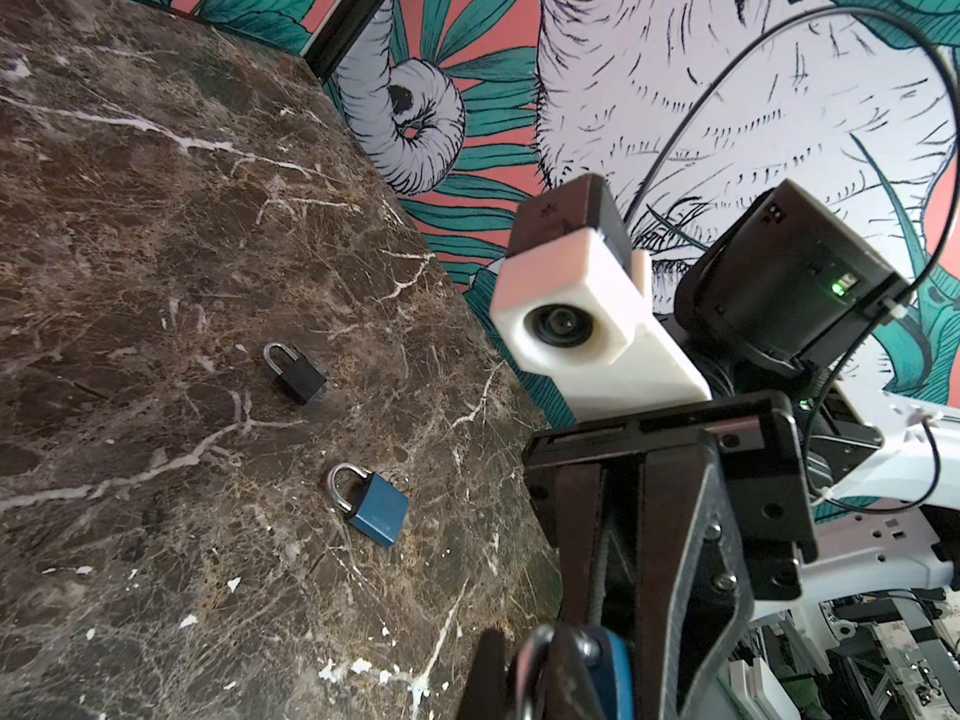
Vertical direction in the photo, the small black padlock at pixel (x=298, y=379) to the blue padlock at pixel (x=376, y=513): down.
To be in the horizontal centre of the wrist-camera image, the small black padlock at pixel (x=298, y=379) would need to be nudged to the right.
